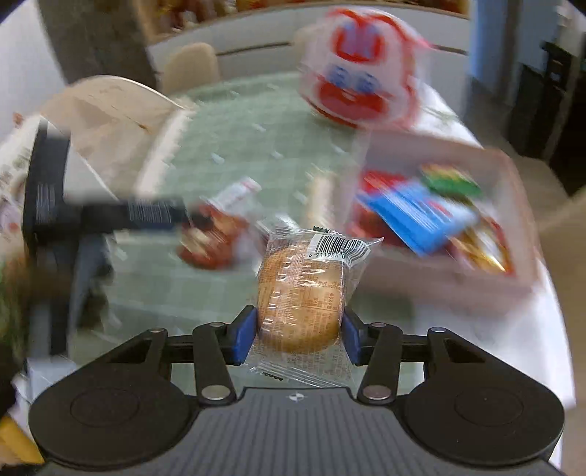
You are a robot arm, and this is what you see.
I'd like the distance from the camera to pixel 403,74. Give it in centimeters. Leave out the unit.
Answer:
31
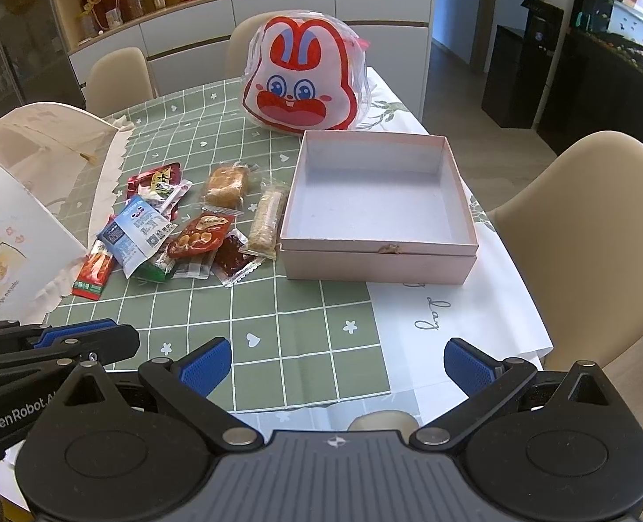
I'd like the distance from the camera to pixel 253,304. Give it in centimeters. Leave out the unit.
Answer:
34
